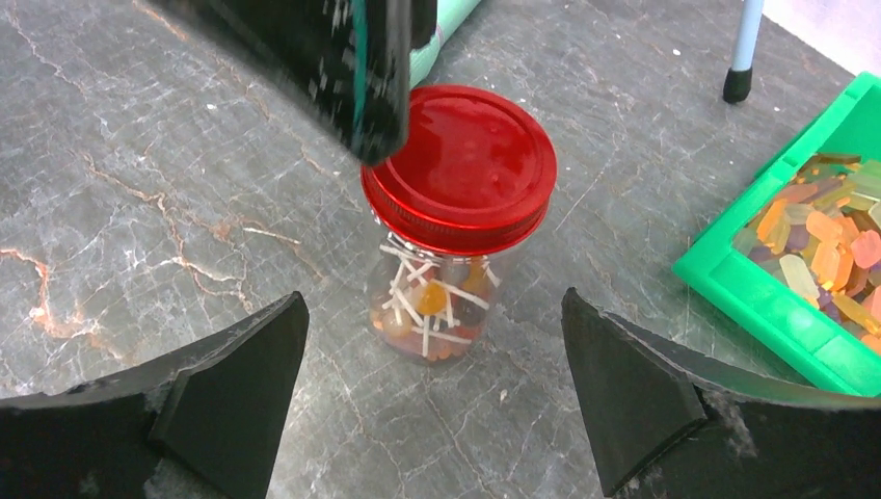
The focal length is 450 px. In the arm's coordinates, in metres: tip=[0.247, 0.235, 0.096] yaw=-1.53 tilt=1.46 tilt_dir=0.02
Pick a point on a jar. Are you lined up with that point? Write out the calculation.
Jar: pixel (457, 192)
Going straight down, the gripper lands at: (410, 381)
Error right in the image: about 0.003 m
Error up in the image: about 0.019 m
Image right, in the arm's axes = (cos(yaw), sin(yaw)) = (cos(-1.53), sin(-1.53)) = (0.041, -0.999)
Image up, in the arm's axes = (-sin(yaw), cos(yaw)) = (0.999, 0.041)
Move = error right * image right + error up * image up = 0.003 * (0.041, -0.999) + 0.019 * (0.999, 0.041) = (0.019, -0.002) m
New position = tip + move = (0.247, 0.235) + (0.019, -0.002) = (0.266, 0.233) m
Length of the move = sqrt(0.019^2 + (-0.002)^2) = 0.019 m
Lined up (within 0.02 m)? 0.019 < 0.02, so yes
